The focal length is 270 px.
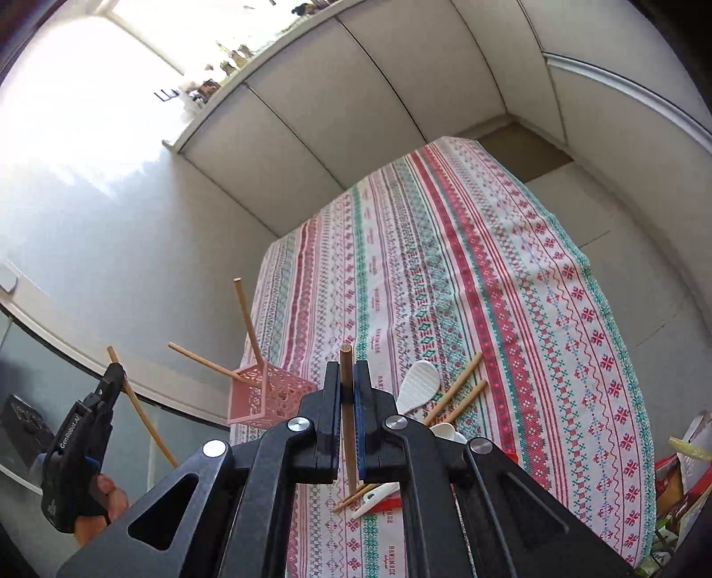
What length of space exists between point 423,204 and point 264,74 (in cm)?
78.9

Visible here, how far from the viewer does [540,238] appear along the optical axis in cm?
28.7

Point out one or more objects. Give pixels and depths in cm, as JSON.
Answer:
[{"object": "patterned tablecloth", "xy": [490, 276], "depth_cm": 31.0}, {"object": "pink basket", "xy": [267, 394], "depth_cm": 29.5}]

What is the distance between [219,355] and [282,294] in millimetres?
353

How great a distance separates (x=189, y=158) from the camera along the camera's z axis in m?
0.891

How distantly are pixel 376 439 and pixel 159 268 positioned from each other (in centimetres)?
82.4

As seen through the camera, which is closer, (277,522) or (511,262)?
(277,522)

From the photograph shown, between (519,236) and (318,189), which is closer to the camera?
(519,236)

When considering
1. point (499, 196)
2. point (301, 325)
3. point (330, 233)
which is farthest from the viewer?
point (330, 233)

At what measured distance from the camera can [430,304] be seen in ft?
1.142

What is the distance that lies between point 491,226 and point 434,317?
0.159 metres

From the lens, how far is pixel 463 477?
2.43 inches

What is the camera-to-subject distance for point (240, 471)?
0.064 metres

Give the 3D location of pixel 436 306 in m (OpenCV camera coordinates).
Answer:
(0.110, 0.007, 0.330)

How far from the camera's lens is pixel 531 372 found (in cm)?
22.6

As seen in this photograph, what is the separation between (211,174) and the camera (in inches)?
38.22

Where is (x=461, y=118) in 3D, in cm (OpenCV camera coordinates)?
(45.2, -72.6, 84.0)

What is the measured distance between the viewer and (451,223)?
38.9cm
